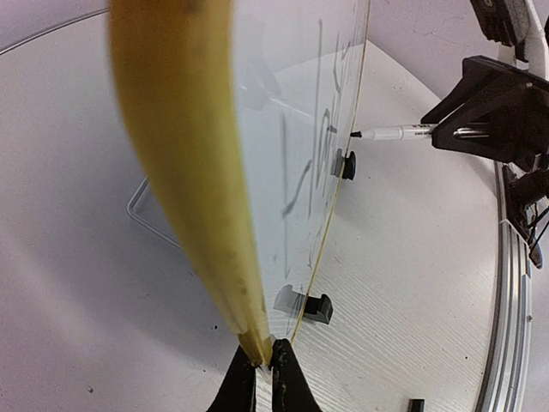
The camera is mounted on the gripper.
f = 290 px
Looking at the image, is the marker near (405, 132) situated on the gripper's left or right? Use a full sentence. In the photo, the marker near (405, 132) is found to the right of the gripper.
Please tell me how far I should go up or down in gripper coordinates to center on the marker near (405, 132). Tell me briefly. Move 5.3 cm up.
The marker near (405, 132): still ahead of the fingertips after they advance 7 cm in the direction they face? Yes
